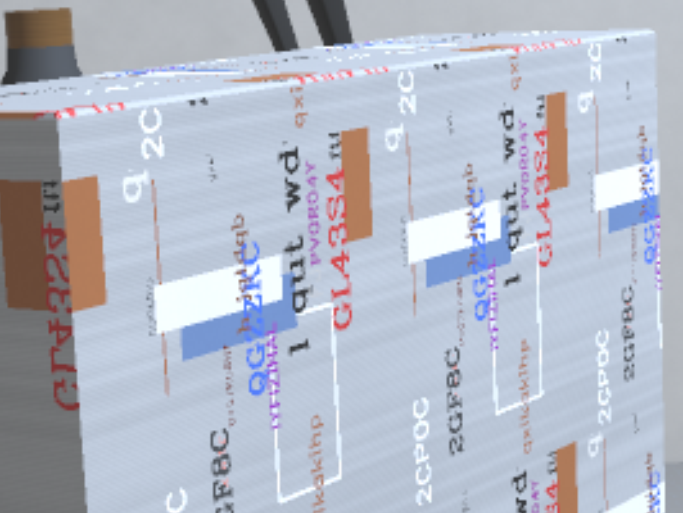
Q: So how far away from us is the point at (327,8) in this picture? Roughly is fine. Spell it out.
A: nine hundred seven millimetres
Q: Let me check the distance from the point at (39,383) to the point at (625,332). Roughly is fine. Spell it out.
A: one hundred sixty-three millimetres
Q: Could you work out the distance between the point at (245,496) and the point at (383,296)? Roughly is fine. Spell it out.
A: forty-seven millimetres
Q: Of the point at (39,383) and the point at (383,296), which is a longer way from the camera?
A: the point at (383,296)
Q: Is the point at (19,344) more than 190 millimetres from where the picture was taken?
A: yes
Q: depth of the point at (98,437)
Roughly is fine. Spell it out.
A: two hundred ninety-four millimetres
